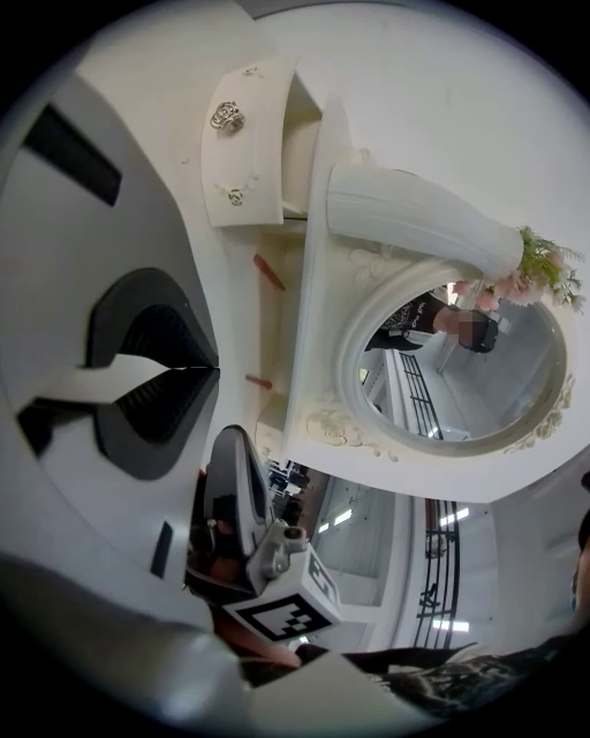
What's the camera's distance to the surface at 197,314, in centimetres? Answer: 7.6 centimetres
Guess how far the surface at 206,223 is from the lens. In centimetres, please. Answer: 12.4 centimetres
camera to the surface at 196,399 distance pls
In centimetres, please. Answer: 7.4 centimetres
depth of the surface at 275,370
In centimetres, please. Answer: 42.7 centimetres
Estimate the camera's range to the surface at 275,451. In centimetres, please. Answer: 43.1 centimetres
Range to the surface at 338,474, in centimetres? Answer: 69.7 centimetres
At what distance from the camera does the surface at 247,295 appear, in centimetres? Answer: 22.9 centimetres
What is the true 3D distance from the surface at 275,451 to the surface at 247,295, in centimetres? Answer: 38.0 centimetres
